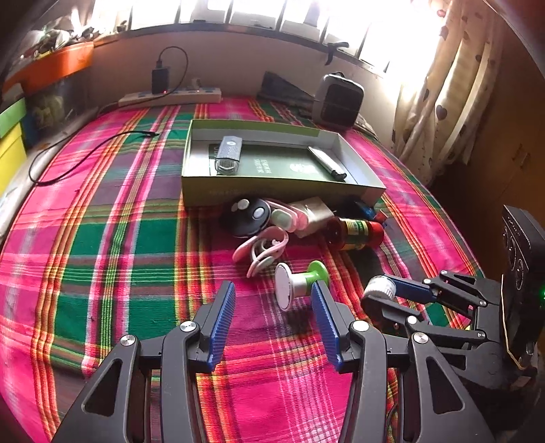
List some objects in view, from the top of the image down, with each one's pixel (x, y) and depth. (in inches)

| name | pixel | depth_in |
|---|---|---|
| black power adapter | [160, 75] | 13.0 |
| white power strip | [203, 95] | 15.4 |
| black speaker | [338, 102] | 15.6 |
| gray usb flash drive | [227, 158] | 8.5 |
| green cardboard box | [276, 162] | 10.7 |
| black round gadget | [246, 217] | 6.9 |
| red bottle | [341, 234] | 7.0 |

